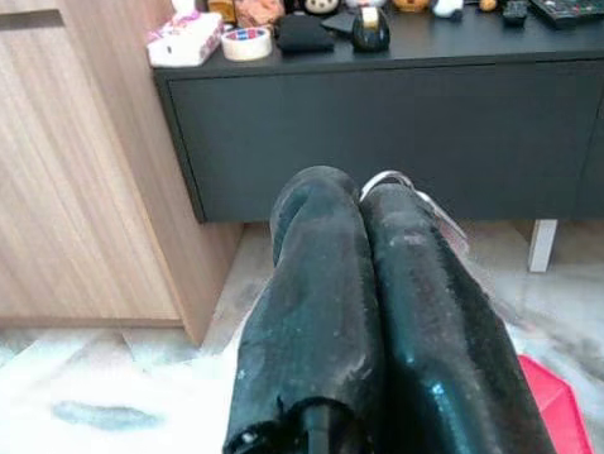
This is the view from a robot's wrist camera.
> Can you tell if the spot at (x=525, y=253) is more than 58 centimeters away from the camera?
Yes.
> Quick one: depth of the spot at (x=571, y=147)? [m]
0.913 meters.
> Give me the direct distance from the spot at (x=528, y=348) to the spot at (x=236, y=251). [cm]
77.1 centimeters.
